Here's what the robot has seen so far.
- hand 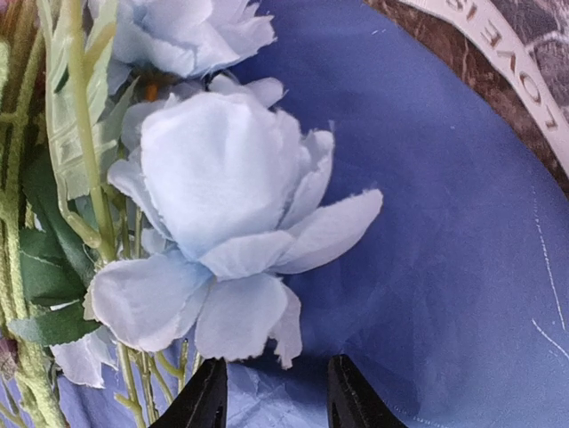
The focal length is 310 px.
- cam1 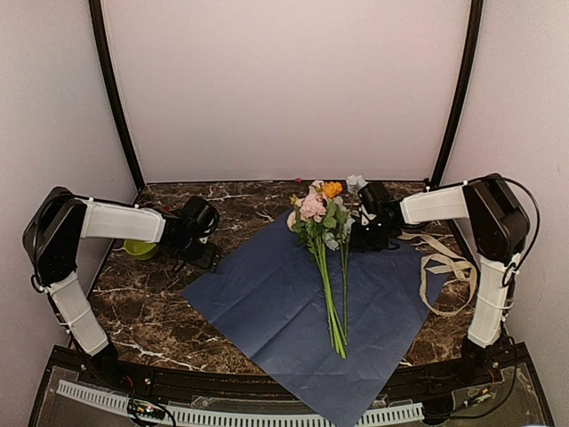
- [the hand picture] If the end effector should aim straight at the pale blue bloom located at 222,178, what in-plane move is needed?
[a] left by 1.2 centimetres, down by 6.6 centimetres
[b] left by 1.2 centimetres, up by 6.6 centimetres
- [b]
